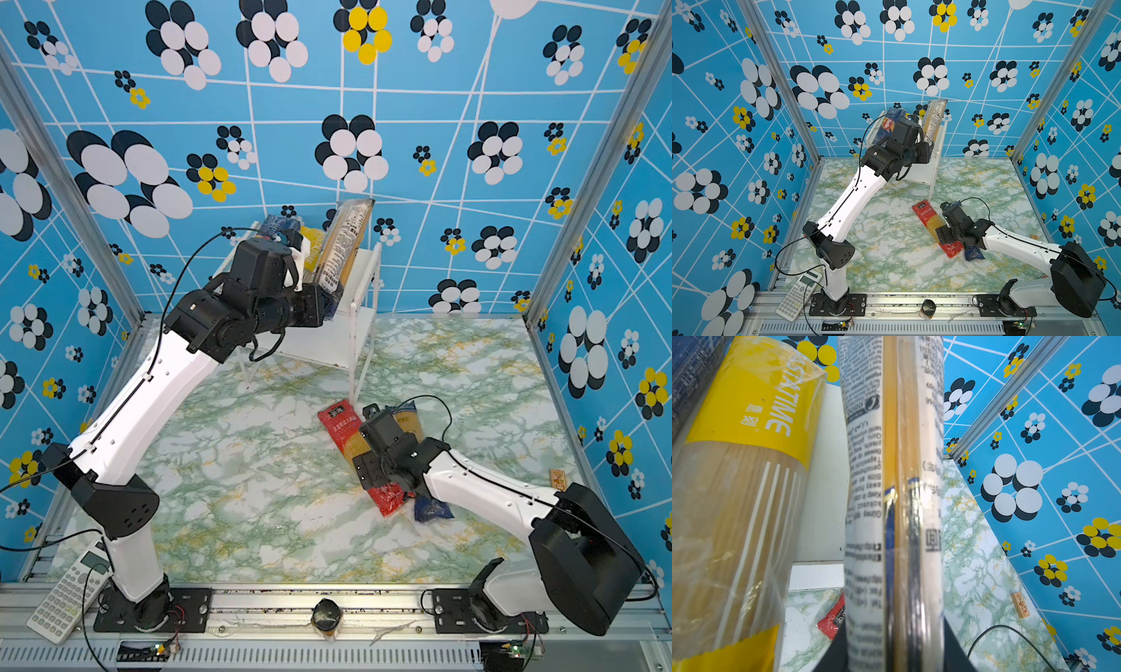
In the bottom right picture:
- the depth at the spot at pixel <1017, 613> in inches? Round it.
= 23
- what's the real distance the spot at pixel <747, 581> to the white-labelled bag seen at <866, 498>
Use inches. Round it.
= 3
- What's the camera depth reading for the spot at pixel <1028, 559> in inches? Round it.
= 25
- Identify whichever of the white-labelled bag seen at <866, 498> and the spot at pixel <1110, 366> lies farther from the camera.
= spot at pixel <1110, 366>
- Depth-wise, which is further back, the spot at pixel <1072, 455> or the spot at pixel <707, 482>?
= spot at pixel <1072, 455>
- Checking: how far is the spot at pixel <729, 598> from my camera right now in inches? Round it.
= 3
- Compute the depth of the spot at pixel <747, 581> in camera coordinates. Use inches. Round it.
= 4
